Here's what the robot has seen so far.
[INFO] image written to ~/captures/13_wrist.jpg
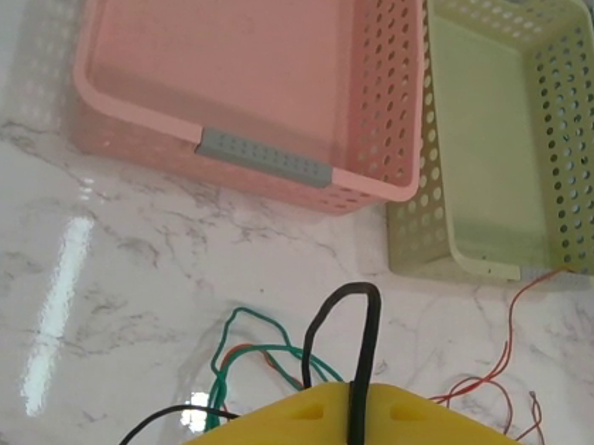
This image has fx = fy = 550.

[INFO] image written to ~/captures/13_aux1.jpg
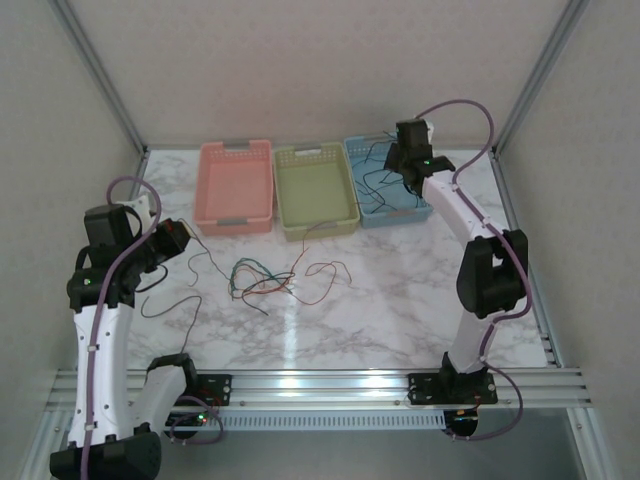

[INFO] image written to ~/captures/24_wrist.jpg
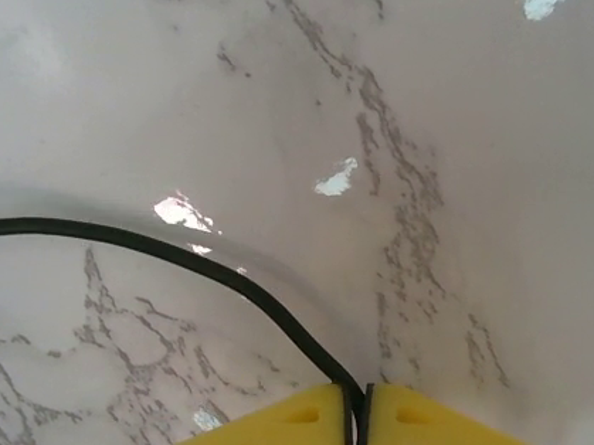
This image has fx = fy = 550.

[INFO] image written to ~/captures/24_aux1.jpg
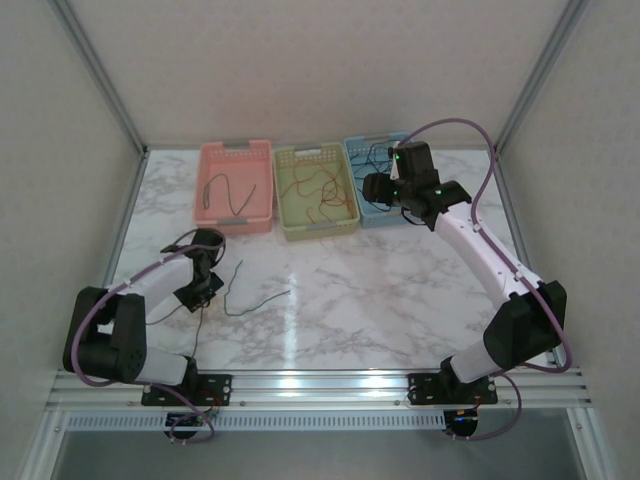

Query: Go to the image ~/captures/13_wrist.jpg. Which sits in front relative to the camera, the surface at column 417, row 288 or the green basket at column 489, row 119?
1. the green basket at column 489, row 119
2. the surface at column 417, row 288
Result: 2
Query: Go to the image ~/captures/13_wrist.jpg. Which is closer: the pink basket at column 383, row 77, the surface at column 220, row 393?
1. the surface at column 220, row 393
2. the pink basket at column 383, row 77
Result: 1
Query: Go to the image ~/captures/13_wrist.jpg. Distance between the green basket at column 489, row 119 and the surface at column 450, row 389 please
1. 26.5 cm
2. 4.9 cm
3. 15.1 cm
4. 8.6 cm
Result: 1
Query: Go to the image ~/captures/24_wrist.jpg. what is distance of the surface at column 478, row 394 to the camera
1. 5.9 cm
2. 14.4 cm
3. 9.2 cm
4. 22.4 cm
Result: 3
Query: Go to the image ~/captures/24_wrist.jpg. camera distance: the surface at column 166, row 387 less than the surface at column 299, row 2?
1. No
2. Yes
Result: 1
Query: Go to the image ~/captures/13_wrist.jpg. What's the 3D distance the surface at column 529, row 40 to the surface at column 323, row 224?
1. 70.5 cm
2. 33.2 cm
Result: 2
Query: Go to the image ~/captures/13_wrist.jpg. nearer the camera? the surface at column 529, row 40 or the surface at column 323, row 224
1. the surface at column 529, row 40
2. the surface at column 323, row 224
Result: 2
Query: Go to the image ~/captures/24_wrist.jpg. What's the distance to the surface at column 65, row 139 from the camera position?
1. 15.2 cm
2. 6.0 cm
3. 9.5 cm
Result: 3
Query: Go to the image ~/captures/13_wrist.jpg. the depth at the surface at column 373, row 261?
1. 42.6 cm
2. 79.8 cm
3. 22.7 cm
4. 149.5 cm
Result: 1
